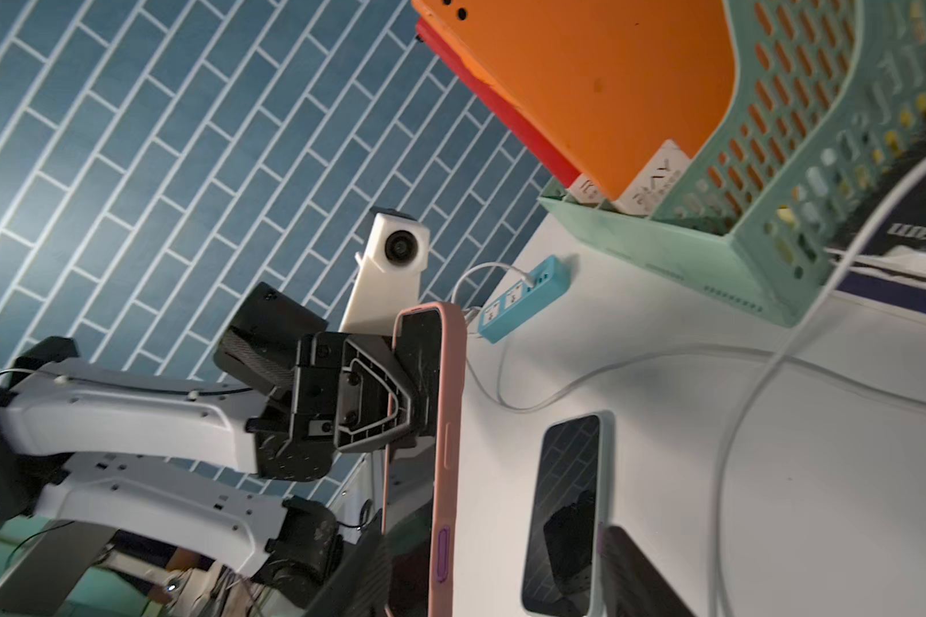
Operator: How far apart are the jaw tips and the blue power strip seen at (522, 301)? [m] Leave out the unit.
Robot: 0.442
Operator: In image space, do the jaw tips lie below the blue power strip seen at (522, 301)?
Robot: yes
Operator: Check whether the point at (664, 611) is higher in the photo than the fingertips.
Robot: no
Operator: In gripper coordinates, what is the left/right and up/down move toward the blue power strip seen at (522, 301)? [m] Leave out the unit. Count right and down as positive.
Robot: (0.052, 0.128)
